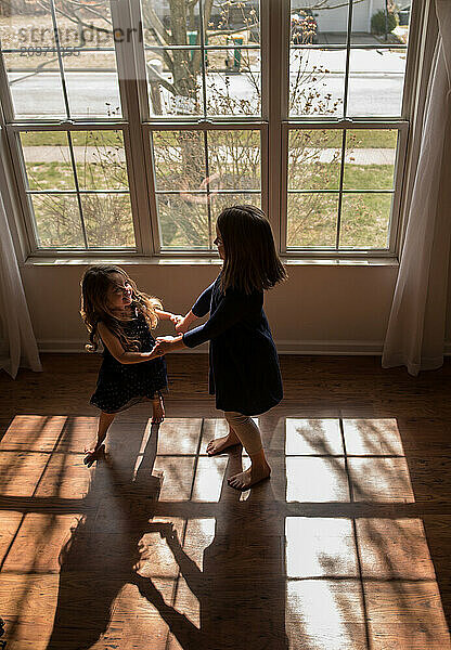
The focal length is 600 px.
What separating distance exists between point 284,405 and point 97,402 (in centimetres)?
95

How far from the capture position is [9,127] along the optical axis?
3.05m

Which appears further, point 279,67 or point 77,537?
point 279,67

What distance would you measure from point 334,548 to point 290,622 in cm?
35

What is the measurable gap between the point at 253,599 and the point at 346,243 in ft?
6.21

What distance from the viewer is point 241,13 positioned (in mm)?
2762

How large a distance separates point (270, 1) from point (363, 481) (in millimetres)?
2150

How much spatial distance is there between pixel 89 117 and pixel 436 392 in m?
2.24

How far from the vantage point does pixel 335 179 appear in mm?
3076

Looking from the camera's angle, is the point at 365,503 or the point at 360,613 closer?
the point at 360,613

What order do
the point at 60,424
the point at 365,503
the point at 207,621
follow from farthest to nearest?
the point at 60,424 > the point at 365,503 > the point at 207,621

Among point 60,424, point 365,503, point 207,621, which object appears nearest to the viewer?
point 207,621

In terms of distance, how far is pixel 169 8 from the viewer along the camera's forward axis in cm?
277

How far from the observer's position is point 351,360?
3.37m

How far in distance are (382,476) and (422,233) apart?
1.18m

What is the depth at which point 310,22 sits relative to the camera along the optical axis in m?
2.76

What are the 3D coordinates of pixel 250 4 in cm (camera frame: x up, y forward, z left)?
(146, 274, -12)

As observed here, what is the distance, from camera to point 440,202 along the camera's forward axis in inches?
114

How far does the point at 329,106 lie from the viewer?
115 inches

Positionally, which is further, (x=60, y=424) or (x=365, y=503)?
(x=60, y=424)

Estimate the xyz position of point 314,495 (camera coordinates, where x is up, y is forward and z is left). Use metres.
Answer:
(-0.70, 2.48, -0.37)

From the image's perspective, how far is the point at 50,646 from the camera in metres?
1.94

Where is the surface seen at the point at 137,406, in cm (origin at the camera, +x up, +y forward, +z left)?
(-41, 304, 45)
